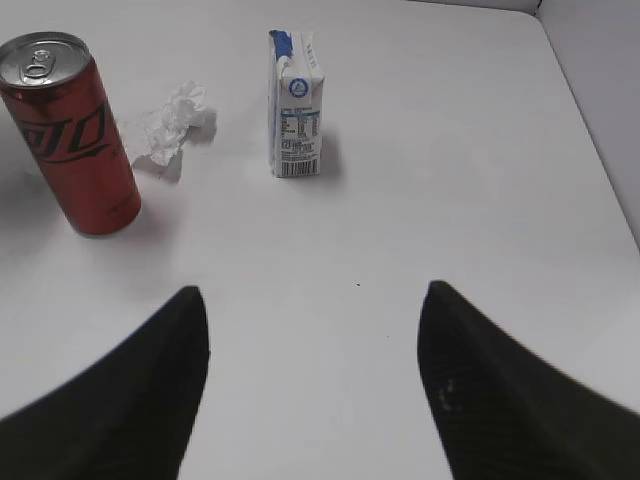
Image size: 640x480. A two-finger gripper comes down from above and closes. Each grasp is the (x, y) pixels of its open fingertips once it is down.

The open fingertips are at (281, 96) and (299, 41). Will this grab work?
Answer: No

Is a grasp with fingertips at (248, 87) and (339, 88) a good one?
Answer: Yes

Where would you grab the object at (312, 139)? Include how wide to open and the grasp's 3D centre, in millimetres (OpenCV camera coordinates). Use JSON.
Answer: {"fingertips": [[259, 88], [327, 83]], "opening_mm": 55, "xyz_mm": [-22, -107, 389]}

